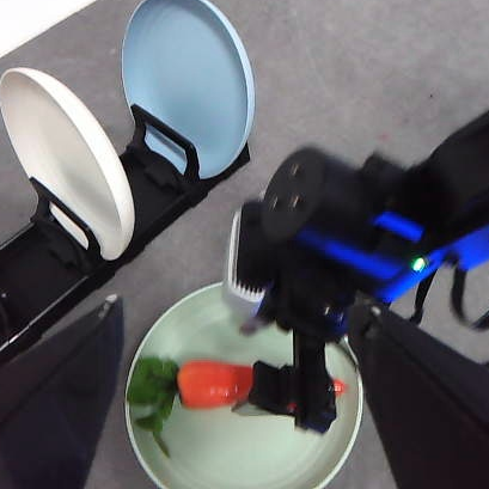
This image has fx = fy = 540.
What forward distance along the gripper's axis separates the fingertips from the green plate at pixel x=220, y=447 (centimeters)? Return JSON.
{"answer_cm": 24.0}
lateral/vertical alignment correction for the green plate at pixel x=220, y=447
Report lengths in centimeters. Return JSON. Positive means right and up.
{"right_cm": -1.5, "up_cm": -27.9}
